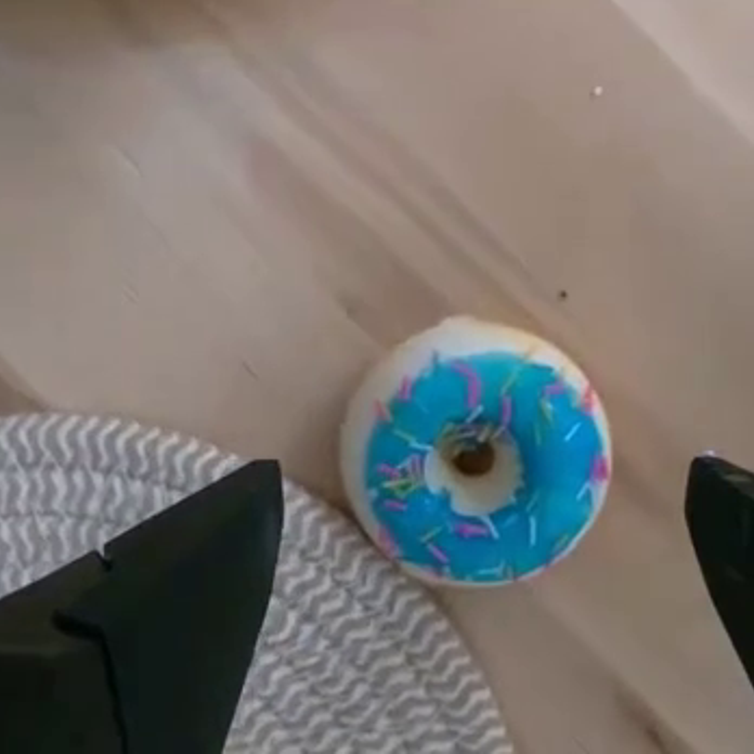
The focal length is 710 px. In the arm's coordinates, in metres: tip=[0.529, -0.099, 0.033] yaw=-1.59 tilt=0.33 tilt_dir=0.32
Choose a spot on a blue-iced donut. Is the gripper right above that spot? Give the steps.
Blue-iced donut: pixel (473, 456)
Spot straight below the gripper: (499, 465)
Gap right in the image ≈ -0.005 m
Gap up in the image ≈ 0.001 m
Image right, in the arm's axes = (cos(yaw), sin(yaw)) = (cos(-1.59), sin(-1.59)) = (-0.019, -1.000)
Image up, in the arm's axes = (-sin(yaw), cos(yaw)) = (1.000, -0.019)
Move = gap right × image right + gap up × image up = -0.005 × (-0.019, -1.000) + 0.001 × (1.000, -0.019) = (0.001, 0.005) m
New position = tip + move = (0.529, -0.099) + (0.001, 0.005) = (0.530, -0.094) m
Length of the move = √(0.001² + 0.005²) = 0.005 m
Lined up (within 0.02 m)? 0.005 < 0.02, so yes
